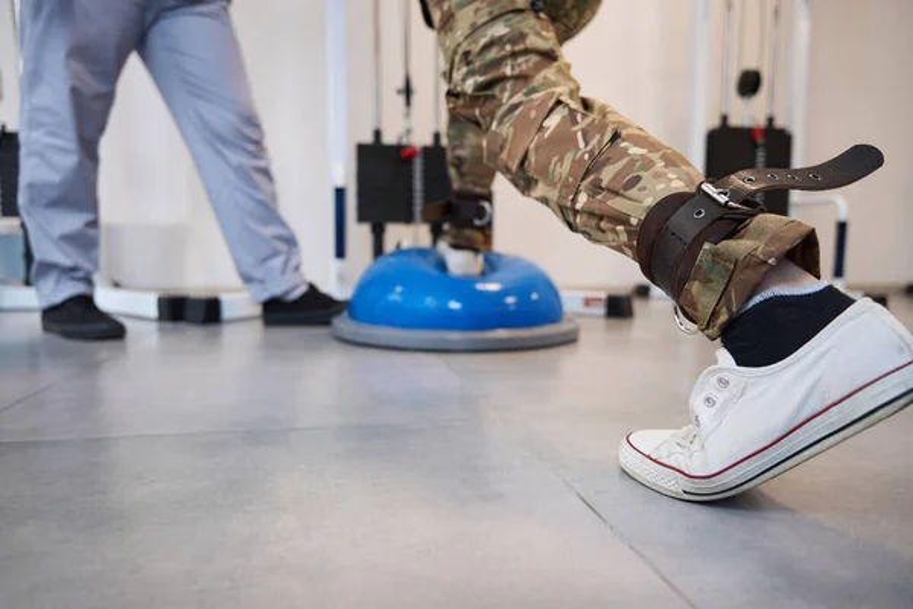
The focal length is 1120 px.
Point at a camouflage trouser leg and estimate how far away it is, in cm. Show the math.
Pixel: (467, 180)
Opposite edges: (464, 121), (472, 248)
Apparent size = sqrt((472 - 464)^2 + (248 - 121)^2) = 127 px
True size: about 22.7 cm
Depth = focal length * true size / apparent size = 1120 * 22.7 / 127 = 200.2 cm
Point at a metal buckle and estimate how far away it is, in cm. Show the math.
Pixel: (725, 198)
Opposite edges: (700, 186), (763, 209)
Apparent size = sqrt((763 - 700)^2 + (209 - 186)^2) = 67 px
True size: about 6.1 cm
Depth = focal length * true size / apparent size = 1120 * 6.1 / 67 = 102.0 cm
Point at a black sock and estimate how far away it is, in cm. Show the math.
Pixel: (781, 326)
Opposite edges: (728, 350), (849, 297)
Apparent size = sqrt((849 - 728)^2 + (350 - 297)^2) = 132 px
True size: about 11.8 cm
Depth = focal length * true size / apparent size = 1120 * 11.8 / 132 = 100.1 cm
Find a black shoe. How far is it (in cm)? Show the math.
Pixel: (81, 320)
Opposite edges: (41, 312), (125, 329)
Apparent size = sqrt((125 - 41)^2 + (329 - 312)^2) = 86 px
True size: about 15.8 cm
Depth = focal length * true size / apparent size = 1120 * 15.8 / 86 = 205.8 cm
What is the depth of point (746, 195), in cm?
101.1
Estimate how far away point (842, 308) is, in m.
0.98
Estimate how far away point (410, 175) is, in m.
2.56
